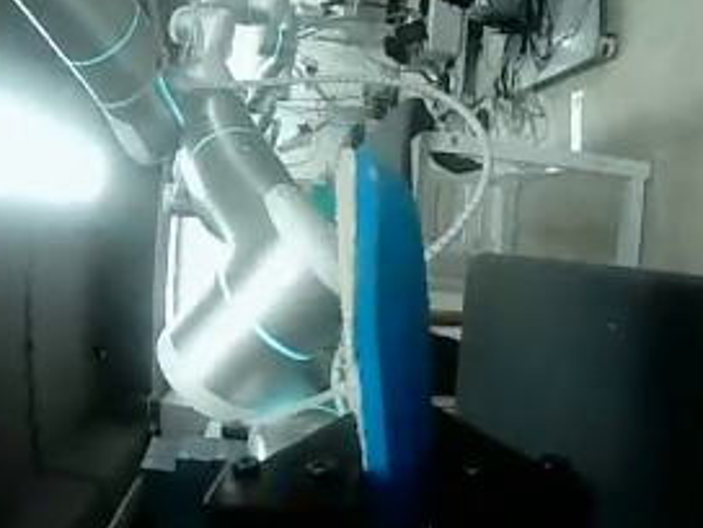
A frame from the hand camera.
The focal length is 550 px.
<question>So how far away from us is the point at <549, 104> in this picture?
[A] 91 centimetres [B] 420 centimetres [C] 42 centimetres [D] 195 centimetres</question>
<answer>[D] 195 centimetres</answer>
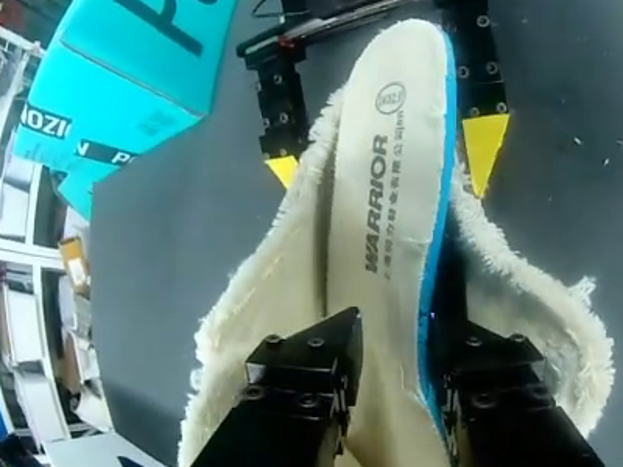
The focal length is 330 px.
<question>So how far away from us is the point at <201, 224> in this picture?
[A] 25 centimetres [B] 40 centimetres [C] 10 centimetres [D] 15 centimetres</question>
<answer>[A] 25 centimetres</answer>
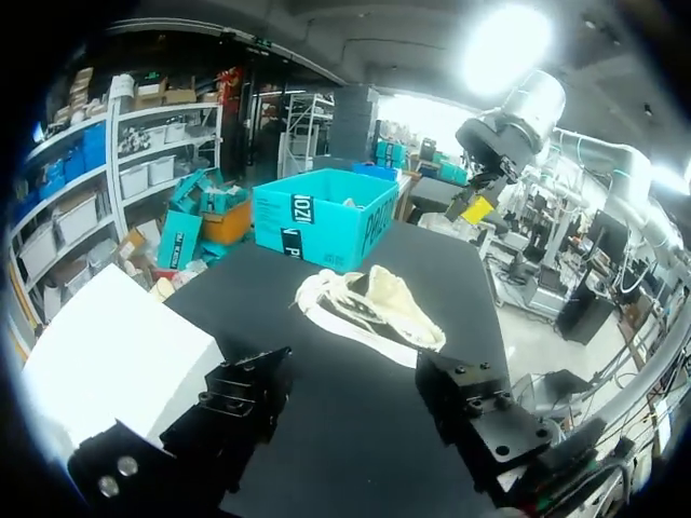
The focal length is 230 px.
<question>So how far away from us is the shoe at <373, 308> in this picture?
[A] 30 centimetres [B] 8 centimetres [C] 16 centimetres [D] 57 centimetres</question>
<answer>[A] 30 centimetres</answer>
